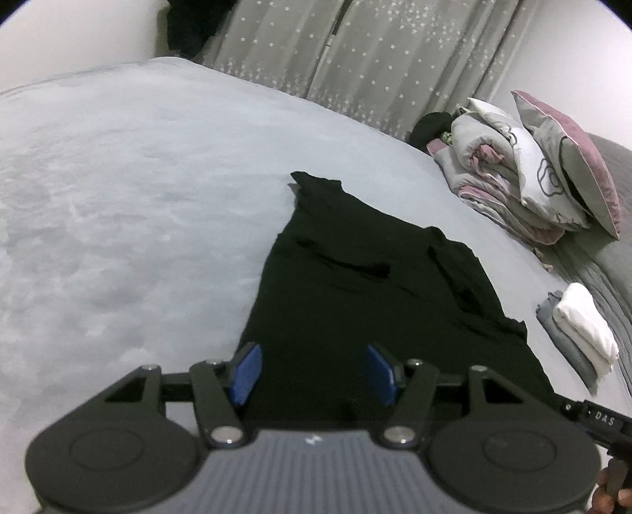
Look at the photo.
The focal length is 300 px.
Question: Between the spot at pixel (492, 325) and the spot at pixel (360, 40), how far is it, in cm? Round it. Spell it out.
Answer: two hundred fifty centimetres

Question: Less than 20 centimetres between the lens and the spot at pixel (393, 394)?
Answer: yes

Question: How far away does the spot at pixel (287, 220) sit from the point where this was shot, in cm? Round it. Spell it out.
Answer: thirty-two centimetres

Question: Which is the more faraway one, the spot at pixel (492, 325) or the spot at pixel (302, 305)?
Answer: the spot at pixel (492, 325)

